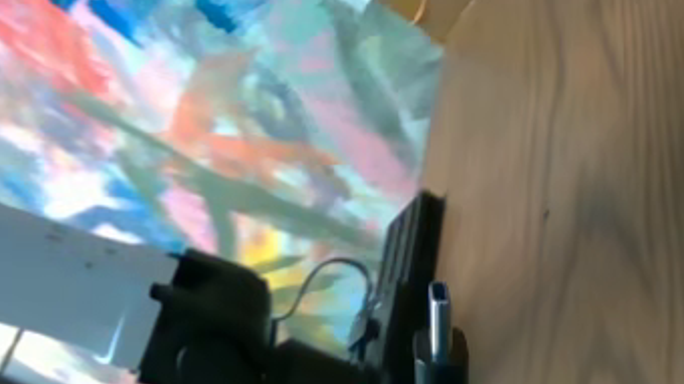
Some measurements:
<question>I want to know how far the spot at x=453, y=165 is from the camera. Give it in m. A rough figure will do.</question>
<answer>0.58 m</answer>
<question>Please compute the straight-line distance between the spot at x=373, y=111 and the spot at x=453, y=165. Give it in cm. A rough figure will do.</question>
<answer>42 cm</answer>
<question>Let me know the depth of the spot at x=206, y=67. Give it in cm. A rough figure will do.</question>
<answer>101 cm</answer>
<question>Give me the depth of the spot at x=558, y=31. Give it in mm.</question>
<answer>499 mm</answer>
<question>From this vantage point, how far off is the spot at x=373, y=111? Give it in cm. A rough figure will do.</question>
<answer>99 cm</answer>
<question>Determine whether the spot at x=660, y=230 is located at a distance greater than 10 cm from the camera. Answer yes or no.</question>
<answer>Yes</answer>
